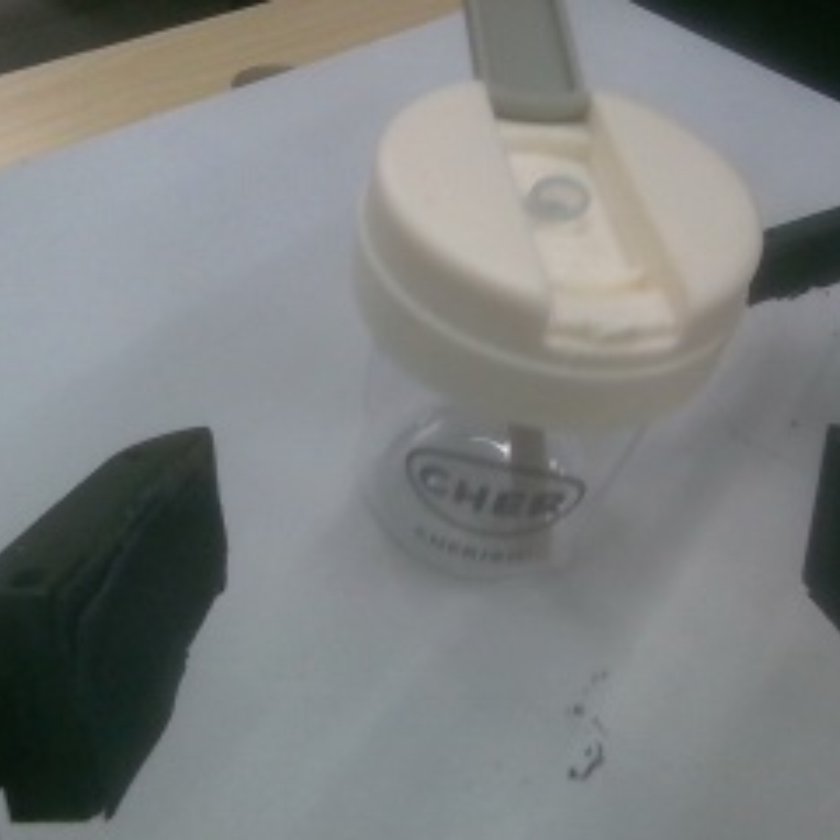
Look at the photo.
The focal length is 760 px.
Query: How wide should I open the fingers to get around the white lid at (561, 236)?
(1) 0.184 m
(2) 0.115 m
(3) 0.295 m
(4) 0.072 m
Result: (4)
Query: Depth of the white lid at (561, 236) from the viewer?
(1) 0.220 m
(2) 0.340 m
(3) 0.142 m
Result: (3)
